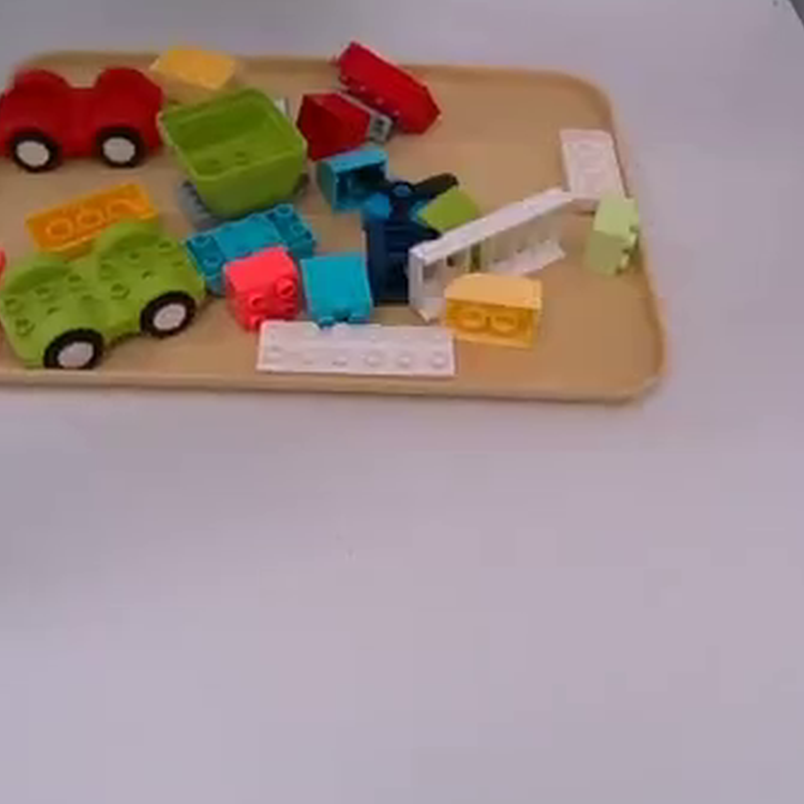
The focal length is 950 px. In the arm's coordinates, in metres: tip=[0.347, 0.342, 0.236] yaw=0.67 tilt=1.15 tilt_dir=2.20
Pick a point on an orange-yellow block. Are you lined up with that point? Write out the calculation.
Orange-yellow block: pixel (495, 308)
Where the gripper would land, going straight down: below the image
Offset right in the image ≈ 0.059 m
Offset up in the image ≈ 0.298 m
Image right, in the arm's axes = (cos(yaw), sin(yaw)) = (cos(0.67), sin(0.67)) = (0.784, 0.621)
Image up, in the arm's axes = (-sin(yaw), cos(yaw)) = (-0.621, 0.784)
Move = offset right · image right + offset up · image up = 0.059 · (0.784, 0.621) + 0.298 · (-0.621, 0.784) = (-0.139, 0.270) m
New position = tip + move = (0.347, 0.342) + (-0.139, 0.270) = (0.208, 0.612) m
Length of the move = √((-0.139)² + 0.270²) = 0.304 m
Lined up (within 0.02 m)? 0.304 ≥ 0.02, so no
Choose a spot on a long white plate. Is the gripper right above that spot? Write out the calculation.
Long white plate: pixel (354, 351)
Where the gripper would land, going straight down: below the image
Offset right in the image ≈ -0.011 m
Offset up in the image ≈ 0.276 m
Image right, in the arm's axes = (cos(yaw), sin(yaw)) = (cos(0.67), sin(0.67)) = (0.784, 0.621)
Image up, in the arm's axes = (-sin(yaw), cos(yaw)) = (-0.621, 0.784)
Move = offset right · image right + offset up · image up = -0.011 · (0.784, 0.621) + 0.276 · (-0.621, 0.784) = (-0.180, 0.210) m
New position = tip + move = (0.347, 0.342) + (-0.180, 0.210) = (0.167, 0.552) m
Length of the move = √((-0.180)² + 0.210²) = 0.277 m
Lined up (within 0.02 m)? 0.277 ≥ 0.02, so no
